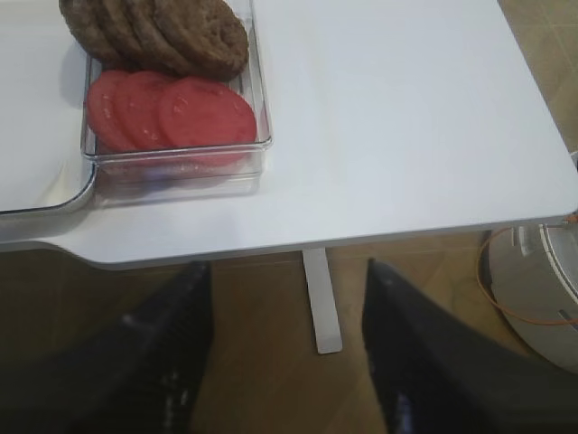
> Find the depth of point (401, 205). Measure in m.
0.361
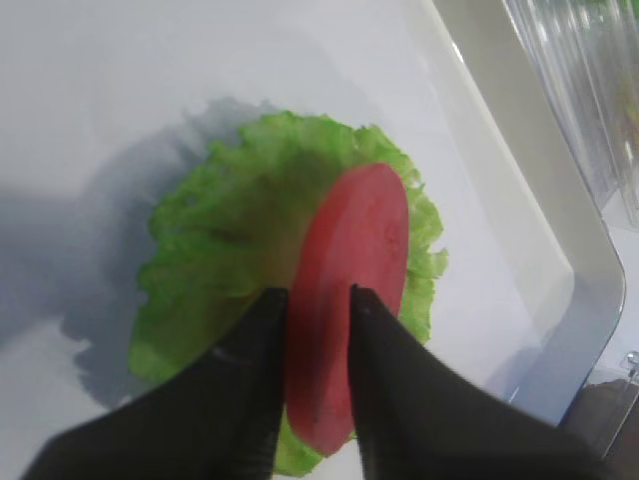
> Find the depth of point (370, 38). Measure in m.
0.183
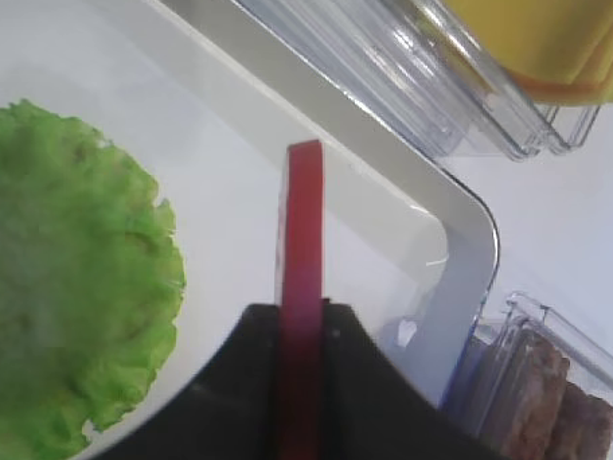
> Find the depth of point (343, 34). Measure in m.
0.304
